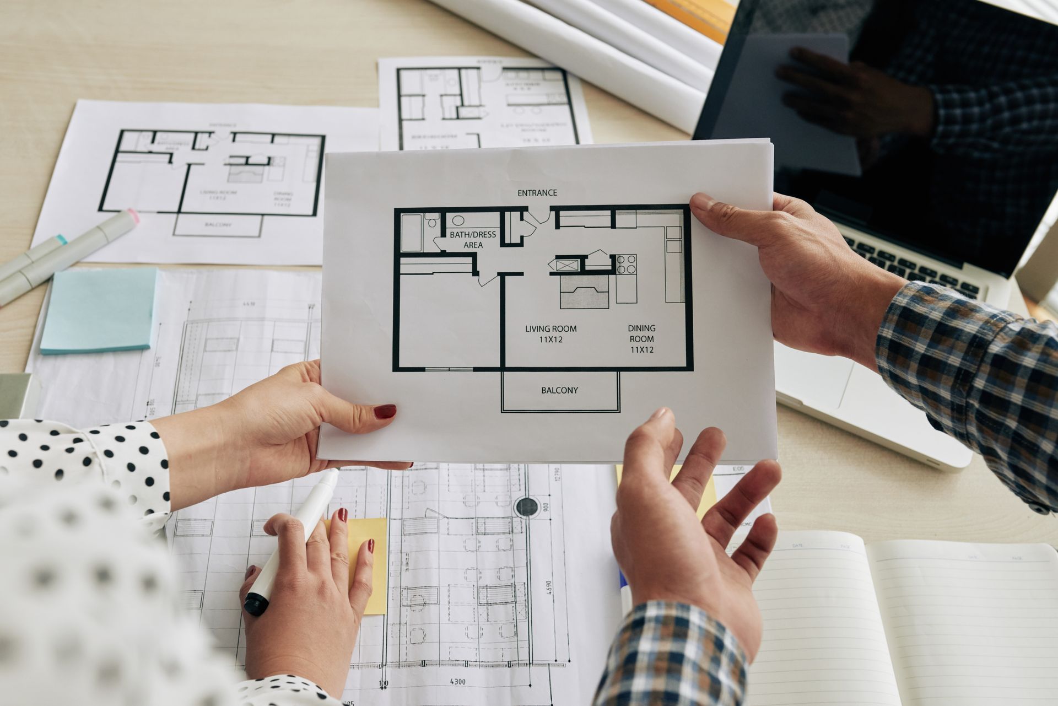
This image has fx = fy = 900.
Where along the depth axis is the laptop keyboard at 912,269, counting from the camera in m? 0.699m.
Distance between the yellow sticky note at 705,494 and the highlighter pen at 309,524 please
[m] 0.266m.
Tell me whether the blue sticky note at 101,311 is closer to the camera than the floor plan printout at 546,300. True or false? False.
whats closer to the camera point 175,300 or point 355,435 Point 355,435.
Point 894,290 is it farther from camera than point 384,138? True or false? False.
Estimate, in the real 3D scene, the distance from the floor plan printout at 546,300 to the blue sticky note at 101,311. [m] 0.356m.
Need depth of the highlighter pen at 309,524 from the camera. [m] 0.589m.
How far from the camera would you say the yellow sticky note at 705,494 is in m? 0.612m.
